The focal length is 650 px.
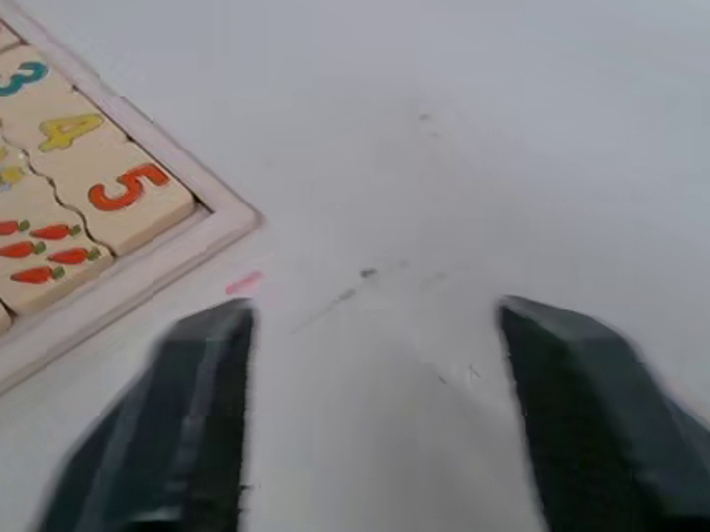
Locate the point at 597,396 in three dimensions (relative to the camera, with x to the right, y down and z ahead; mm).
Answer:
(25, 14, 69)

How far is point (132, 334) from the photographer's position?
154mm

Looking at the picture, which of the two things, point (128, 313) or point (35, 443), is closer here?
point (35, 443)

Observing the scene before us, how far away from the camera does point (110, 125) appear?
0.199 m

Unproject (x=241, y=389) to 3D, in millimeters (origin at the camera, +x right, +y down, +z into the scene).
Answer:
(-15, 16, 84)

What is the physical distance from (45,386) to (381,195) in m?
0.099

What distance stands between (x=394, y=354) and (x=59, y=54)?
0.550ft

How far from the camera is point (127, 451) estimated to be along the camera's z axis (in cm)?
6.1

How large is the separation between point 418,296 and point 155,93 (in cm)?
11.7

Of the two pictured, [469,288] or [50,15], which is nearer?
[469,288]

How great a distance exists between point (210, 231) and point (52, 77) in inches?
3.67

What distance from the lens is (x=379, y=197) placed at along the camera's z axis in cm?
18.2

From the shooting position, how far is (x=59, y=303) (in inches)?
6.14

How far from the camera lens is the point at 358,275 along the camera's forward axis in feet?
0.540

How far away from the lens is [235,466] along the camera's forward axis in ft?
0.247

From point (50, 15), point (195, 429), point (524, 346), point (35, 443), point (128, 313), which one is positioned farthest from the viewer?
point (50, 15)

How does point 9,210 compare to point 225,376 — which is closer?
point 225,376

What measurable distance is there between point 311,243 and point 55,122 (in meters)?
0.095

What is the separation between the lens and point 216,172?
190 mm

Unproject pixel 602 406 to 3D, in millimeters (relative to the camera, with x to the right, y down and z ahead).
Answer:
(25, 14, 68)

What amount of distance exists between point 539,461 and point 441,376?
0.061 meters

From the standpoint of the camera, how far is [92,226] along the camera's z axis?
17.1 centimetres

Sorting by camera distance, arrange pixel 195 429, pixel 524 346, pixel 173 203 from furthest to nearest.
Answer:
pixel 173 203 > pixel 524 346 > pixel 195 429
